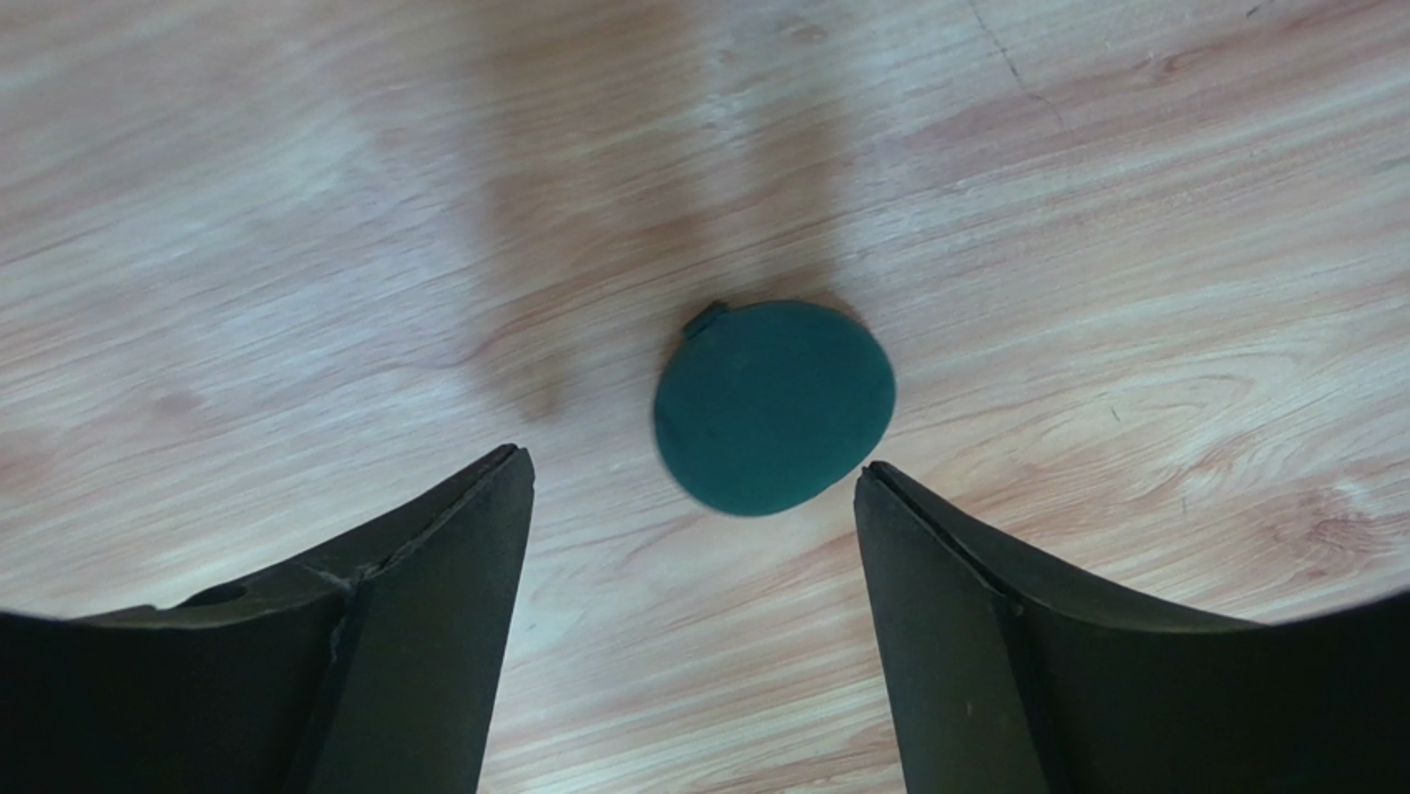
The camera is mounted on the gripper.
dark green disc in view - True
